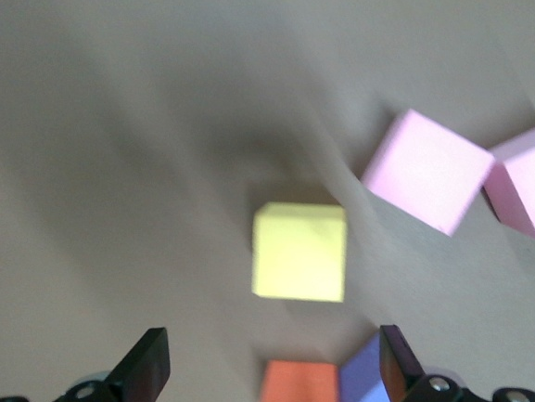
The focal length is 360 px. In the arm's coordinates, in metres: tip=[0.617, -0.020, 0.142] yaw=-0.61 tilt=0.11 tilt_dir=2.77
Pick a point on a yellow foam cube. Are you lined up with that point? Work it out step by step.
Yellow foam cube: pixel (299, 238)
Going straight down, the gripper lands at: (294, 271)
Gap right in the image ≈ 0.004 m
Gap up in the image ≈ 0.024 m
Image right, in the arm's axes = (cos(yaw), sin(yaw)) = (cos(-0.61), sin(-0.61)) = (0.820, -0.573)
Image up, in the arm's axes = (-sin(yaw), cos(yaw)) = (0.573, 0.820)
Move = gap right × image right + gap up × image up = 0.004 × (0.820, -0.573) + 0.024 × (0.573, 0.820) = (0.017, 0.017) m
Goal = tip + move = (0.617, -0.020) + (0.017, 0.017) = (0.634, -0.003) m
Distance to move = √(0.017² + 0.017²) = 0.024 m
Lined up (within 0.02 m)? 0.024 ≥ 0.02, so no
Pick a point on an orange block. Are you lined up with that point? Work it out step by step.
Orange block: pixel (299, 391)
Going straight down, the gripper lands at: (294, 271)
Gap right in the image ≈ 0.000 m
Gap up in the image ≈ -0.105 m
Image right, in the arm's axes = (cos(yaw), sin(yaw)) = (cos(-0.61), sin(-0.61)) = (0.820, -0.573)
Image up, in the arm's axes = (-sin(yaw), cos(yaw)) = (0.573, 0.820)
Move = gap right × image right + gap up × image up = 0.000 × (0.820, -0.573) + (-0.105) × (0.573, 0.820) = (-0.060, -0.086) m
Goal = tip + move = (0.617, -0.020) + (-0.060, -0.086) = (0.557, -0.106) m
Distance to move = √((-0.060)² + (-0.086)²) = 0.105 m
Lined up (within 0.02 m)? 0.105 ≥ 0.02, so no
